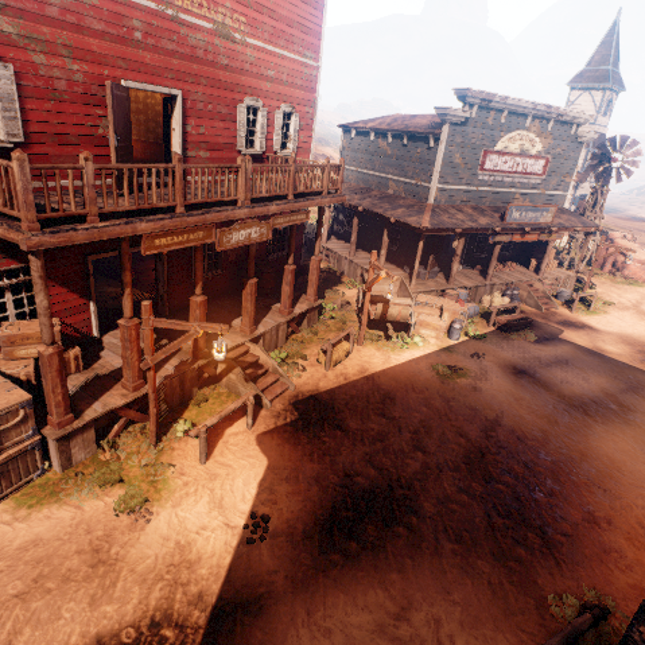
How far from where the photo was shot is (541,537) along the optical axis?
843cm

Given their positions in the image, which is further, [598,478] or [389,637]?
[598,478]

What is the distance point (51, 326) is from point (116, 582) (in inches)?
170

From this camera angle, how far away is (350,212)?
24894mm

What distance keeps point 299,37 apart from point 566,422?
15.1 m

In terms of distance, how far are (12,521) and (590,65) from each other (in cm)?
5330

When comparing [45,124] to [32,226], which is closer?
[32,226]

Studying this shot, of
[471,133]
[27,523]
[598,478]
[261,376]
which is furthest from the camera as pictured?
[471,133]

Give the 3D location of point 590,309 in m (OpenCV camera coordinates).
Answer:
(13.28, -0.69, 21.63)

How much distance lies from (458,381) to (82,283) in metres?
11.0

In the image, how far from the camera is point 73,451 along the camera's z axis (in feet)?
28.0

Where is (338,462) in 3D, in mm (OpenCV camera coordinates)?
(351, 3115, 9665)

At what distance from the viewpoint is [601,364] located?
15961 millimetres

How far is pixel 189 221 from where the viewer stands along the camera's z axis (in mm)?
8773

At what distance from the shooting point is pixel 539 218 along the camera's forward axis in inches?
799

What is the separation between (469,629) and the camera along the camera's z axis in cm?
667

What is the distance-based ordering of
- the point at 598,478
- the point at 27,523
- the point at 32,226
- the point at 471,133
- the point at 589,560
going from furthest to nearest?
the point at 471,133, the point at 598,478, the point at 589,560, the point at 27,523, the point at 32,226

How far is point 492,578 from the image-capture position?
24.6ft

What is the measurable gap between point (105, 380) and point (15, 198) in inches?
185

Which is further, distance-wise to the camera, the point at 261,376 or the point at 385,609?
the point at 261,376

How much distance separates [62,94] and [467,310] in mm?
15550

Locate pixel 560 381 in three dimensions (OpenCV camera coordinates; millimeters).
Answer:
(7824, 1937, 14346)

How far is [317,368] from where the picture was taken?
13.3 metres
